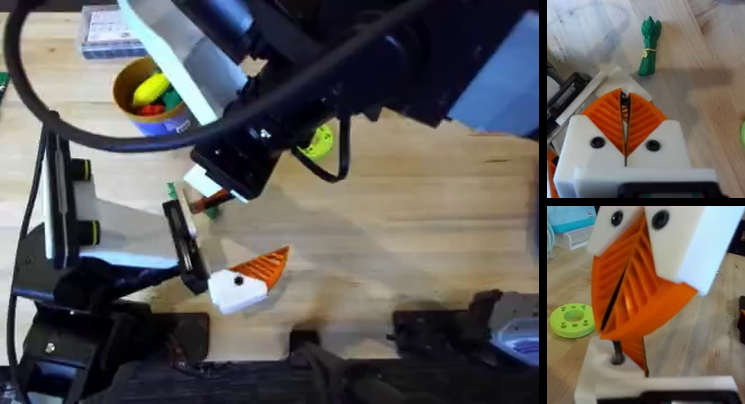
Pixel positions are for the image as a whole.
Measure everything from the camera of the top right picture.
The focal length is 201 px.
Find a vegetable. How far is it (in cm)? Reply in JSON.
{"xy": [650, 46], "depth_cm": 35.4}
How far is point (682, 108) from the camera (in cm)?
37.3
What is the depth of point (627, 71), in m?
0.385
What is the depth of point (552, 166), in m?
0.232
